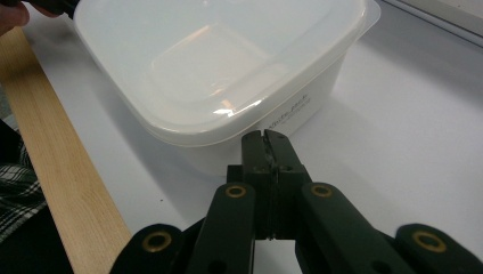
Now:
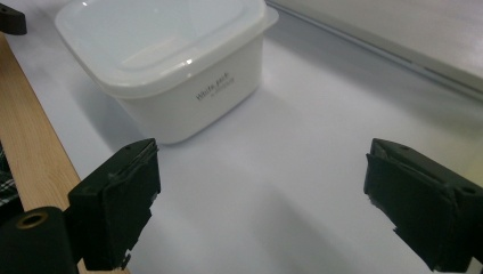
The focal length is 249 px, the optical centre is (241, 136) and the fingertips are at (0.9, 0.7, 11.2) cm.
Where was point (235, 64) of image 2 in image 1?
[317, 82]
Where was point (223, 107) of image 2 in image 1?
[290, 129]
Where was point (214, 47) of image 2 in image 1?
[303, 71]
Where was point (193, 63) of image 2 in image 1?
[274, 96]
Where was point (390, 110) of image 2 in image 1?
out of view
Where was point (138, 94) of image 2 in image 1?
[198, 142]
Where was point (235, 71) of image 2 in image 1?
[314, 89]
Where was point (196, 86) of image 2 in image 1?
[270, 118]
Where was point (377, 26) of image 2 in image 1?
out of view
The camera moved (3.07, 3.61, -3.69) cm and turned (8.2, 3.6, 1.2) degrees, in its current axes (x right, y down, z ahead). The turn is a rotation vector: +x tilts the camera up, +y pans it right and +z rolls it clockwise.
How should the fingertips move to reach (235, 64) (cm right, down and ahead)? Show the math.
Same point in image 1: (317, 82)
Lens distortion: small
Without the rotation = (317, 82) rotated by (-8.2, -3.6, -1.2) degrees = (298, 118)
Parallax in x = 298 - 235 = 63 px
Pixels from centre = 298 - 241 = 57 px
Depth = (focal length · move right - pixels from centre · move ahead) / parallax = (249 · 3.07 - 57 · (-3.69)) / 63 = (764.43 - (-210.33)) / 63 = 974.76 / 63 = 15.5 cm
Right of the camera = (x - centre x) · depth / focal length = (235 - 241) · 15.5 / 249 = -0.4 cm
Down from the camera = (y - centre y) · depth / focal length = (64 - 136) · 15.5 / 249 = -4.5 cm
Offset = (right, down, depth) - fingertips = (-0.4, -4.5, 15.5) - (0.9, 0.7, 11.2) = (-1.3, -5.2, 4.3) cm
Between the fingers? no
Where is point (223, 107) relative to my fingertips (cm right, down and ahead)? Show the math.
Same point in image 1: (290, 129)
Lens distortion: small
Without the rotation = (290, 129) rotated by (-8.2, -3.6, -1.2) degrees = (274, 164)
Parallax in y = 164 - 107 = 57 px
Pixels from centre = 164 - 136 = 28 px
Depth = (focal length · move down - pixels from centre · move ahead) / parallax = (249 · 3.61 - 28 · (-3.69)) / 57 = (898.89 - (-103.32)) / 57 = 1002.21 / 57 = 17.6 cm
Right of the camera = (x - centre x) · depth / focal length = (223 - 241) · 17.6 / 249 = -1.3 cm
Down from the camera = (y - centre y) · depth / focal length = (107 - 136) · 17.6 / 249 = -2.0 cm
Offset = (right, down, depth) - fingertips = (-1.3, -2.0, 17.6) - (0.9, 0.7, 11.2) = (-2.2, -2.7, 6.4) cm
Between the fingers? no
